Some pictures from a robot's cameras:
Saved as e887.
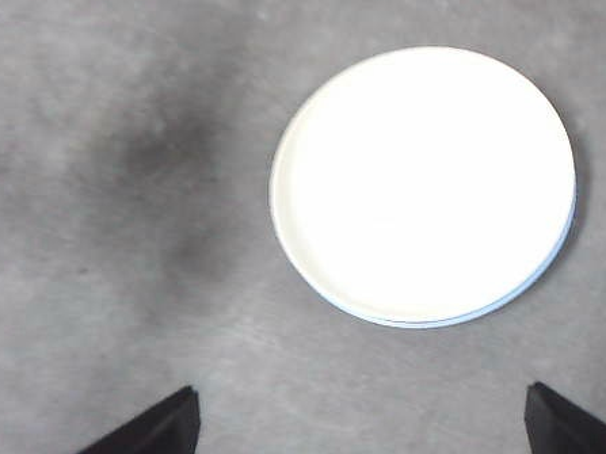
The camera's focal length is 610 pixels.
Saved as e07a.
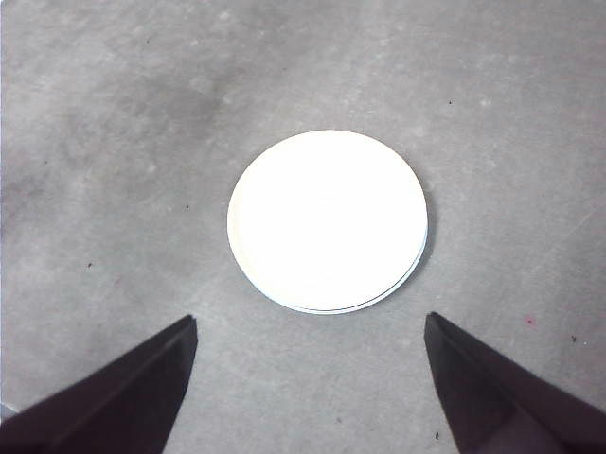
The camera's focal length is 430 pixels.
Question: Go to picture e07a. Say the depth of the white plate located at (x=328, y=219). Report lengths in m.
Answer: 0.460 metres

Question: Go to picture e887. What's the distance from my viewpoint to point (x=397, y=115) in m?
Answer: 0.452 metres

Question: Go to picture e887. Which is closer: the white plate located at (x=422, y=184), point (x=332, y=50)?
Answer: the white plate located at (x=422, y=184)

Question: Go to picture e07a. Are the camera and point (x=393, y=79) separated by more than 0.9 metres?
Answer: no

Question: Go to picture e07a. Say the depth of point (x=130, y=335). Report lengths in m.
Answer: 0.428 metres

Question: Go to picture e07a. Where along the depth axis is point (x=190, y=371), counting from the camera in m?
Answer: 0.118 metres

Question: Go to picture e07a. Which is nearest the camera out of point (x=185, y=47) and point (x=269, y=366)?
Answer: point (x=269, y=366)

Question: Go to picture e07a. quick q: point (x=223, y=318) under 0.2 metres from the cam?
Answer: no

